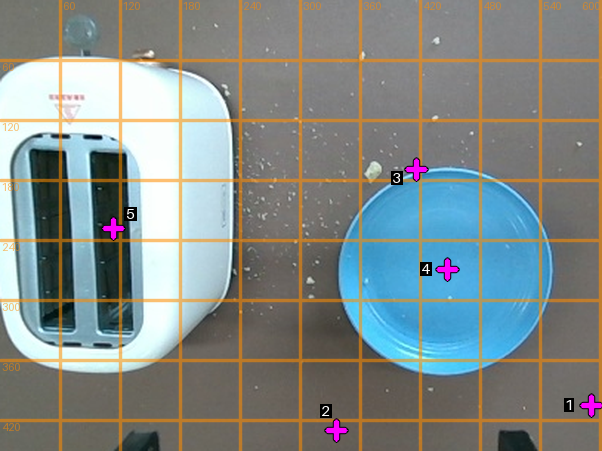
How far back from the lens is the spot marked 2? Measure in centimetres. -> 58.6 centimetres.
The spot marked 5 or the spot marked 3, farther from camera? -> The spot marked 3.
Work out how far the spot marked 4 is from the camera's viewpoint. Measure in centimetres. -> 53.7 centimetres.
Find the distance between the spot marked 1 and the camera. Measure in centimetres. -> 54.7 centimetres.
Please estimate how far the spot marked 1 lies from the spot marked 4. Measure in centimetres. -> 20.7 centimetres.
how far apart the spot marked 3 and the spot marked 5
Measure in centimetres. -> 26.8 centimetres.
